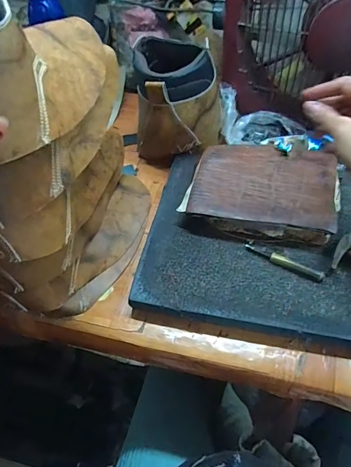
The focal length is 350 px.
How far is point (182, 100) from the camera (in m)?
0.522
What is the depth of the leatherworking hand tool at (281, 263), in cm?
45.6
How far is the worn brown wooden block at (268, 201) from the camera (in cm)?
51.6
